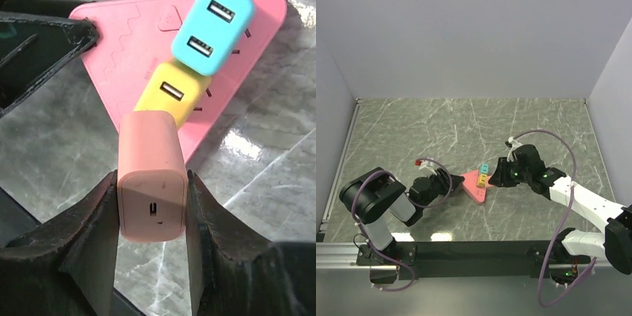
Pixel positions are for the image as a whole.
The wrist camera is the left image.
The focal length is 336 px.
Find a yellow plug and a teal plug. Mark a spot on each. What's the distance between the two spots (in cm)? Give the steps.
Yellow plug: at (177, 90), depth ≈ 16.7 cm
Teal plug: at (214, 25), depth ≈ 15.1 cm
Difference in the image plane ≈ 3.1 cm
Depth difference = 16.7 − 15.1 = 1.6 cm
Straight-line distance = √(difference in the image plane² + depth difference²) = √(3.1² + 1.6²) = 3.5 cm
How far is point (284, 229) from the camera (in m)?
0.23
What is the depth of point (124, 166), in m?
0.13
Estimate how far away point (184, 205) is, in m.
0.13
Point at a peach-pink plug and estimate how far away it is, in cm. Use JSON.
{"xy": [152, 179], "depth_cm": 12.3}
